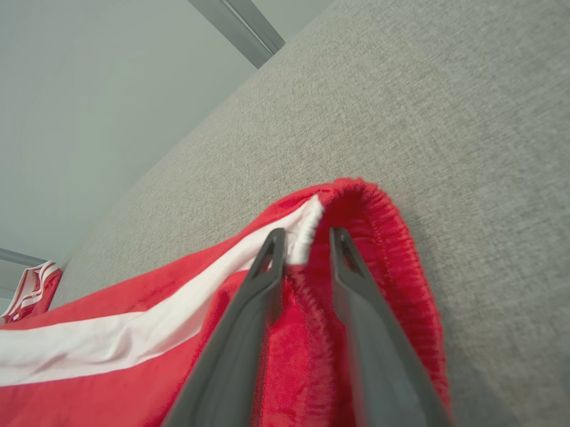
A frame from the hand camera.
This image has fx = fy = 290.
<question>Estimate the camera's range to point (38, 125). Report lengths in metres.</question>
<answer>0.584 m from the camera.</answer>
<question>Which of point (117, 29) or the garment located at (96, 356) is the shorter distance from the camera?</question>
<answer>The garment located at (96, 356) is the nearer one.</answer>
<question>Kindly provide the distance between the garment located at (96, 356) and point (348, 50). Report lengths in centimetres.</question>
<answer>Somewhere around 21.7 cm.</answer>
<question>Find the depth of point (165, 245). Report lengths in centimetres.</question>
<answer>Maybe 21.5 cm.</answer>
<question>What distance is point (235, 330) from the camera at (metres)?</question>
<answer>The depth is 0.064 m.</answer>
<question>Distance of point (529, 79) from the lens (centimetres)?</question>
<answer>9.4 cm, roughly.</answer>
